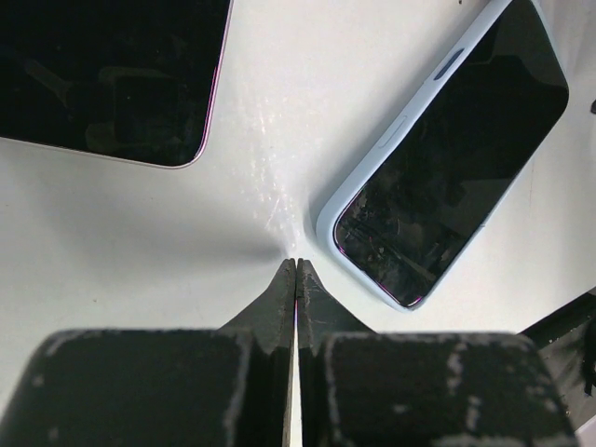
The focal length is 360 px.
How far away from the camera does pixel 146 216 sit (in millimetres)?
126

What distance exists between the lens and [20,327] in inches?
4.63

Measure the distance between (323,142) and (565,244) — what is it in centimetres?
20.8

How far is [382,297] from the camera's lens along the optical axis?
0.563 feet

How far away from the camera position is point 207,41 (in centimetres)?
11.8

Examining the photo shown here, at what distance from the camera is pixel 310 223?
0.507 feet

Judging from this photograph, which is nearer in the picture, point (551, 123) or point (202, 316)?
point (202, 316)

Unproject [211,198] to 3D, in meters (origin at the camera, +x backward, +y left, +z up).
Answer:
(-0.134, 0.032, 0.008)

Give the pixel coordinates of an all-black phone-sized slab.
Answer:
(113, 75)

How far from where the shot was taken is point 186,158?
12.3 centimetres

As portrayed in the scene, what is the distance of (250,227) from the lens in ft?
0.471

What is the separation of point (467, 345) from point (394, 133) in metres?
0.133

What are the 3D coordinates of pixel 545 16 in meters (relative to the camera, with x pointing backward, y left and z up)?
(-0.180, -0.126, 0.103)

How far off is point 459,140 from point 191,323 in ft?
0.467

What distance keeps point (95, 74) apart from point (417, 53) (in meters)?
0.125

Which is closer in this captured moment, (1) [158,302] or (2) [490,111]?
(1) [158,302]

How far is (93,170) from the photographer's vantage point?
115 mm

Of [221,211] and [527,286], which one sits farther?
[527,286]
